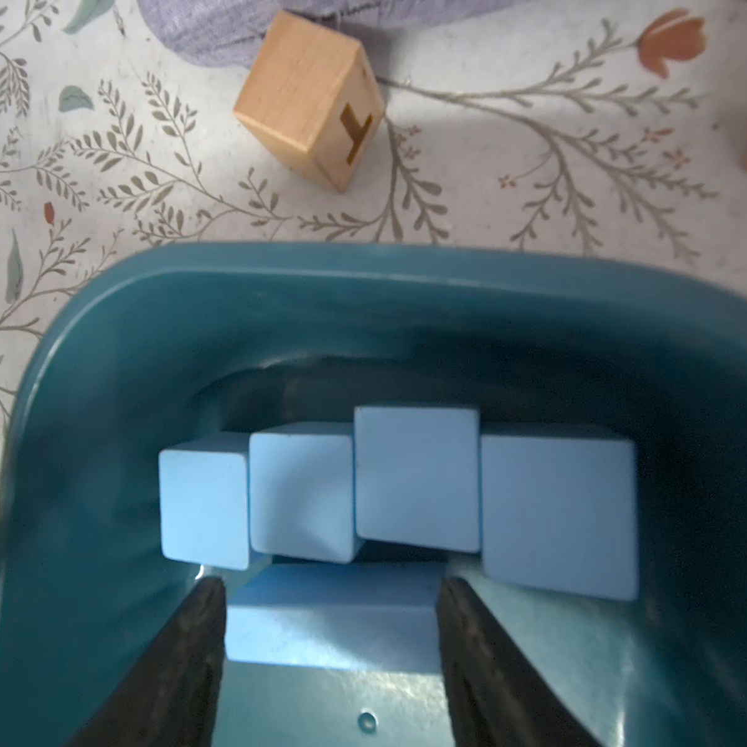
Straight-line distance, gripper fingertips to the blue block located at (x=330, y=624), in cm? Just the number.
1.3
